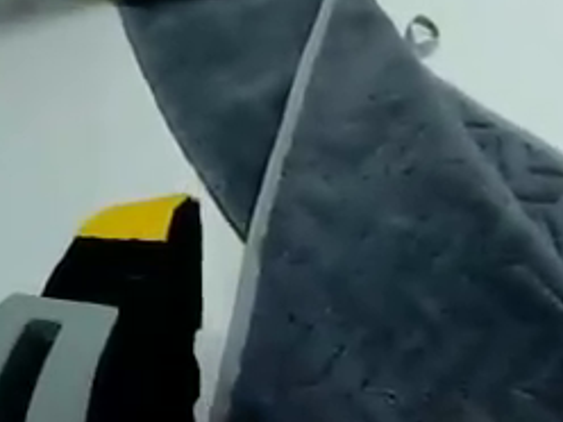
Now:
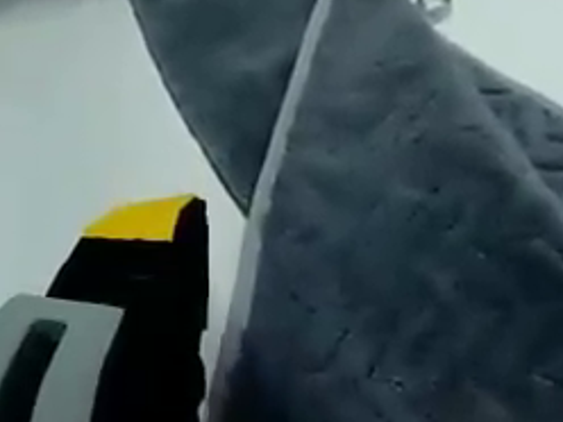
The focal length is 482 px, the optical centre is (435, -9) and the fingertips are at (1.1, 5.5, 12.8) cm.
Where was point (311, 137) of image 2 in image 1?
[305, 164]
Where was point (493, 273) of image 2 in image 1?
[478, 297]
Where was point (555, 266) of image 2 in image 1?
[535, 291]
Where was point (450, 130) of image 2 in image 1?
[438, 162]
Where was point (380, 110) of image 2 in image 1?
[371, 141]
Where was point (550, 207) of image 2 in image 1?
[531, 236]
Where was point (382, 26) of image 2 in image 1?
[373, 59]
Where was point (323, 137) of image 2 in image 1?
[317, 165]
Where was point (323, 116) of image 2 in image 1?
[317, 146]
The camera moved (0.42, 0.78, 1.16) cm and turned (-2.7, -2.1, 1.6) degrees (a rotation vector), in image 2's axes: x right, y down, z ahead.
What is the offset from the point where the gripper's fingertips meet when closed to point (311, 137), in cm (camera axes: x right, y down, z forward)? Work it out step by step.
Match in image 1: (305, 164)
Lens distortion: too large to triangulate
Depth by eye ≈ 19.2 cm
Right of the camera ≈ -5.3 cm
Down from the camera ≈ 6.2 cm
From the fingertips = (right, down, depth) − fingertips = (-5.3, 6.2, 19.2) − (1.1, 5.5, 12.8) = (-6.4, 0.7, 6.4) cm
Is that point where the fingertips would close? no
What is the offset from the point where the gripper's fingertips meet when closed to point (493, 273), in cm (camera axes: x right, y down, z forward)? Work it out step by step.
Match in image 1: (478, 297)
Lens distortion: too large to triangulate
Depth by eye ≈ 14.1 cm
Right of the camera ≈ 2.0 cm
Down from the camera ≈ 9.5 cm
From the fingertips = (right, down, depth) − fingertips = (2.0, 9.5, 14.1) − (1.1, 5.5, 12.8) = (0.9, 4.0, 1.3) cm
Is that point where the fingertips would close? no
